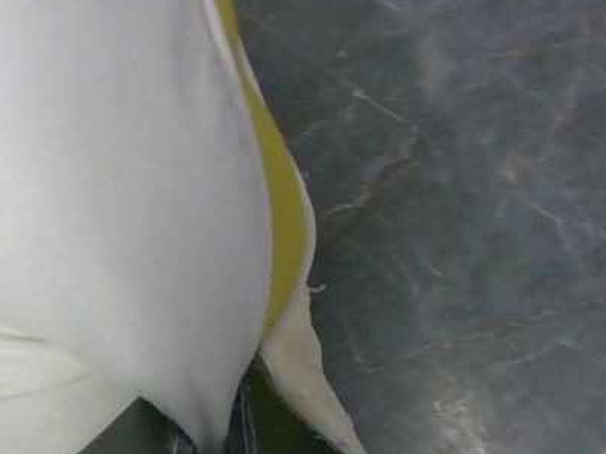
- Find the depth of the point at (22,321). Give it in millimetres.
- 151 millimetres or so.
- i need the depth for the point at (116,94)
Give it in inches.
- Looks like 5.6 inches.
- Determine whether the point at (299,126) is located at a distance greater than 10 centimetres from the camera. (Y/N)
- Y.
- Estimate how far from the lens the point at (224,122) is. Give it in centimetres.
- The point at (224,122) sits about 13.6 centimetres away.
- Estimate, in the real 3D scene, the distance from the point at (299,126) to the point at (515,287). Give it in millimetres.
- About 94 millimetres.
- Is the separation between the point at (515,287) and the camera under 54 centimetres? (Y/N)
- Y.
